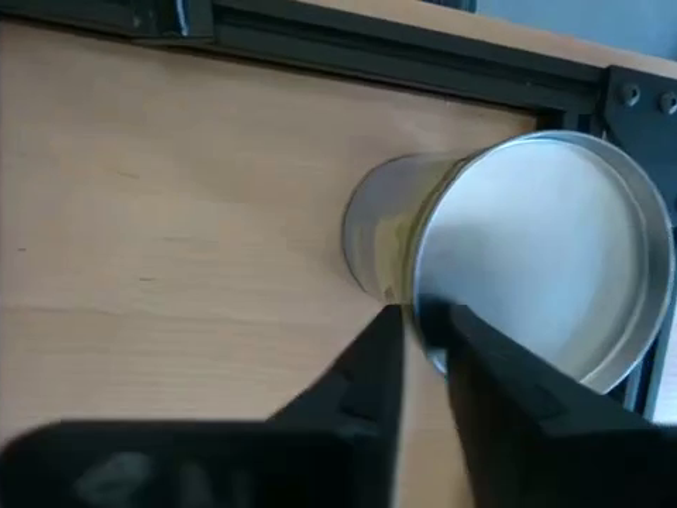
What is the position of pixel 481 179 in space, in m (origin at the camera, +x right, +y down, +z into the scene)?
(0.033, -0.017, 0.103)

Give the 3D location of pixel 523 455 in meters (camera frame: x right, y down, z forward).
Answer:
(0.025, 0.027, 0.060)

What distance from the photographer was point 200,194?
174 mm

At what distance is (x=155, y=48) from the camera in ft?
0.53

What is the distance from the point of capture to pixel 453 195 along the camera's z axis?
0.10 meters

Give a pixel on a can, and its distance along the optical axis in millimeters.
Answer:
(532, 254), 109 millimeters

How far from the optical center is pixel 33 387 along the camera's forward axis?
177 millimetres

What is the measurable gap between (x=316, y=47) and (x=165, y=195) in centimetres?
7.7

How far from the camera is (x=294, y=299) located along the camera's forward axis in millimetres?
186

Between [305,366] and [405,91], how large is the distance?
119 millimetres

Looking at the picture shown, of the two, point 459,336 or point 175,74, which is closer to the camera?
point 459,336

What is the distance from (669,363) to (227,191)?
0.22 m

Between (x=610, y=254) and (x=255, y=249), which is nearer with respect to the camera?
(x=610, y=254)

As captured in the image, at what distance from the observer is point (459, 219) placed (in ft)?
0.34

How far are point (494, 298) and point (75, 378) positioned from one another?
158mm

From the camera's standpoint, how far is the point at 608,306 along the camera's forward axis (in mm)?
115

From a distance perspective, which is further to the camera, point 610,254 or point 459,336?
point 610,254

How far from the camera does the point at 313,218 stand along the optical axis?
181 mm
